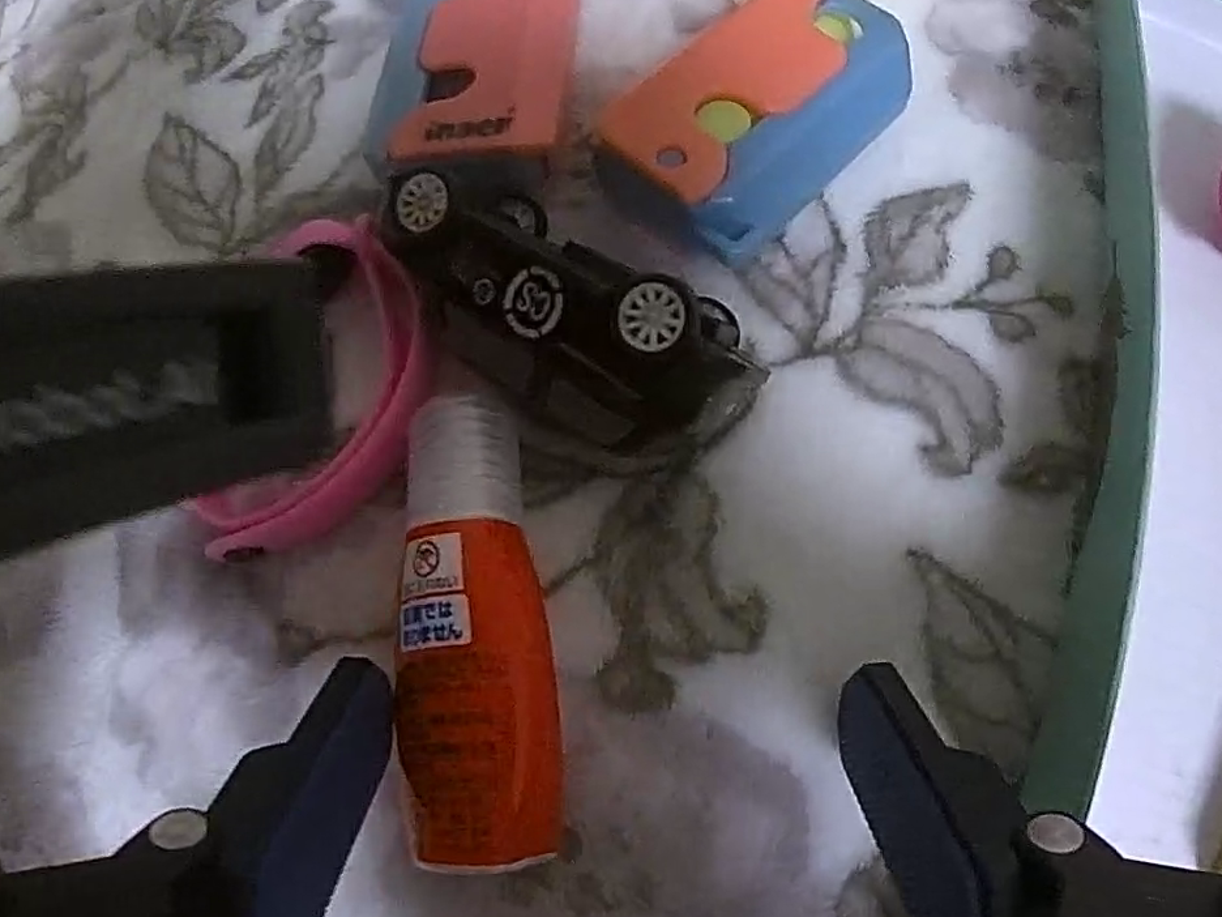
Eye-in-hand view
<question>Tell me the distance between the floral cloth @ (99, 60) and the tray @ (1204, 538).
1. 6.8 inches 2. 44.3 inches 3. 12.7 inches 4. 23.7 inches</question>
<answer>3. 12.7 inches</answer>
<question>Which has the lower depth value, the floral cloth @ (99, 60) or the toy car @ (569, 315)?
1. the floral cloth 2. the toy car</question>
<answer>2. the toy car</answer>
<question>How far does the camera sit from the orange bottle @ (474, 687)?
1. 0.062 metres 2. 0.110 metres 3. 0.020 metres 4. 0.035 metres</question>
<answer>2. 0.110 metres</answer>
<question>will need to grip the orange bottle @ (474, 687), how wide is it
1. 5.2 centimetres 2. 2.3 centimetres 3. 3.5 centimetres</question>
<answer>2. 2.3 centimetres</answer>
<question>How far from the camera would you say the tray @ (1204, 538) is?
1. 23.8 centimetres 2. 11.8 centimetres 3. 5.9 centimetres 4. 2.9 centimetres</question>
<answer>2. 11.8 centimetres</answer>
